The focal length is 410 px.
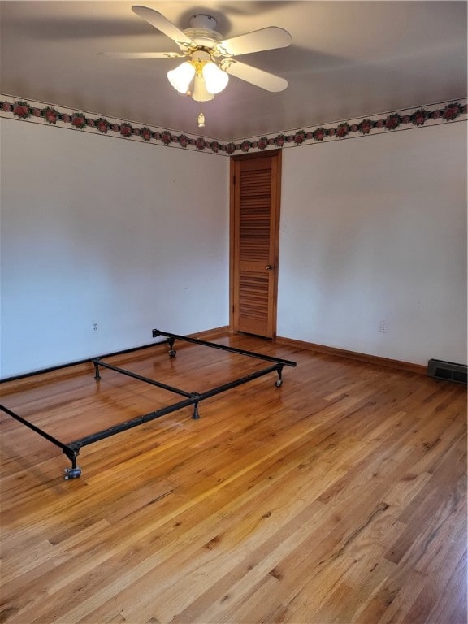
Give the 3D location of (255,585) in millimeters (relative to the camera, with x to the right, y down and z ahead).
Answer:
(84, 1068, 1604)

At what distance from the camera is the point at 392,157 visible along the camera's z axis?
390 centimetres

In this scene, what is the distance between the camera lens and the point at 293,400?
10.9 feet

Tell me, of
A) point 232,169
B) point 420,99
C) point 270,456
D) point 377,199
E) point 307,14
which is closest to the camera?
point 307,14

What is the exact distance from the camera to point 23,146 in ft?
11.3

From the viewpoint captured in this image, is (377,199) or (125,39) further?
(377,199)

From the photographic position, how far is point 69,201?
3.77 m

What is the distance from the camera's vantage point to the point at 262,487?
7.22ft

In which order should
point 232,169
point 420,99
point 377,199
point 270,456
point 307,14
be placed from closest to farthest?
1. point 307,14
2. point 270,456
3. point 420,99
4. point 377,199
5. point 232,169

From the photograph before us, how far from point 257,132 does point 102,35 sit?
2637 millimetres

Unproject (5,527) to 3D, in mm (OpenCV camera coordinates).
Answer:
(-1062, 1002, 1906)

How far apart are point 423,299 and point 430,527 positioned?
7.90 feet

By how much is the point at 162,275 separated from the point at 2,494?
288cm

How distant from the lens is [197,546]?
1804mm

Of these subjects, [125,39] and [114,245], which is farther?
[114,245]

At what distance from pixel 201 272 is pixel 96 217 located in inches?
59.4

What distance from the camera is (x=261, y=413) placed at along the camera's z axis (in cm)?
308

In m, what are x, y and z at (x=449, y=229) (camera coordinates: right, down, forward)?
(1.91, -0.73, 3.63)

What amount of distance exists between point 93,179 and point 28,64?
1.29m

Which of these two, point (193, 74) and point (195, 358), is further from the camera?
point (195, 358)

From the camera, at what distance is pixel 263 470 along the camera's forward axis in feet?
7.75

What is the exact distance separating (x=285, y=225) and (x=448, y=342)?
2.15 m

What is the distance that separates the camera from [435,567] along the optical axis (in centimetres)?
170
